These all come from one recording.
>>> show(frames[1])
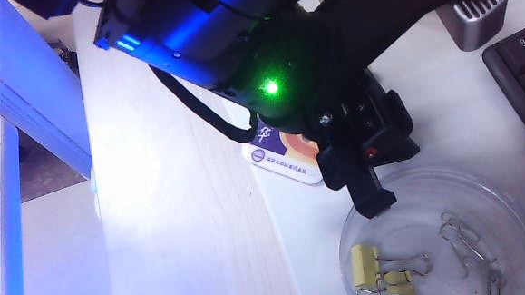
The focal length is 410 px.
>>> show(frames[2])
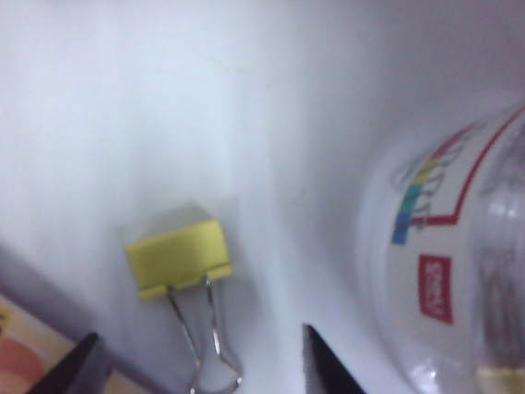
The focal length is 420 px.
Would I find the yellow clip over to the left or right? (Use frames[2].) left
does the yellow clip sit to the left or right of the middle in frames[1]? right
